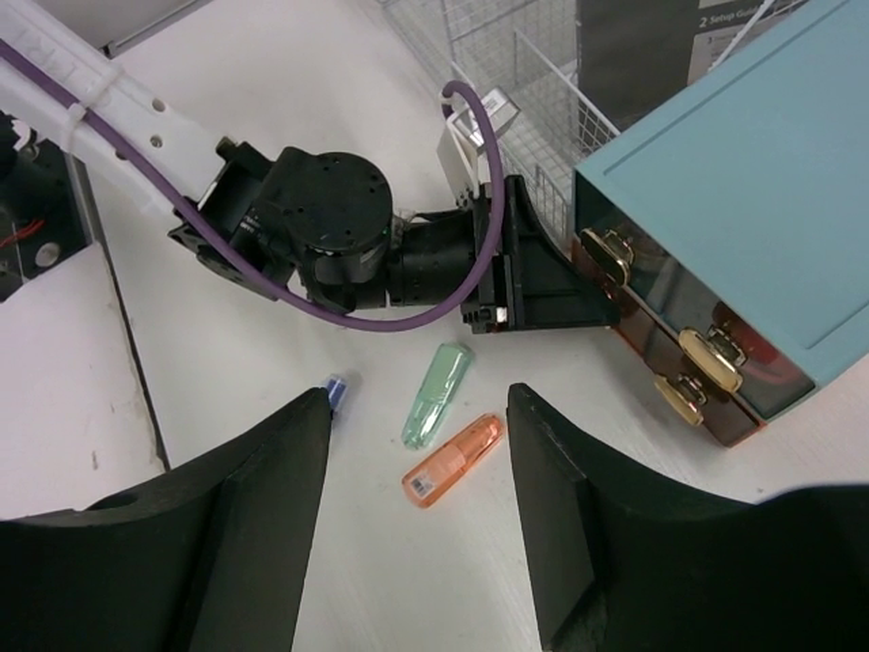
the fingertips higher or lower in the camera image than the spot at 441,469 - Higher.
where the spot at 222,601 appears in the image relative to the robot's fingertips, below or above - Below.
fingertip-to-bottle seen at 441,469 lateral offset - Right: 9 mm.
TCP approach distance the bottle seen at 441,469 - 88 mm.
